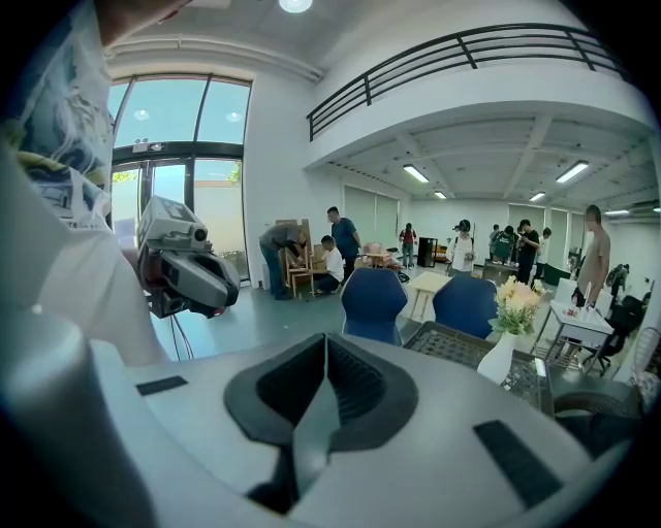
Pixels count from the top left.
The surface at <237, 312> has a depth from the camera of 1.99 metres.
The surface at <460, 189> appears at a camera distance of 4.03 metres.
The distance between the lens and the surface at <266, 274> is 2.83 metres.
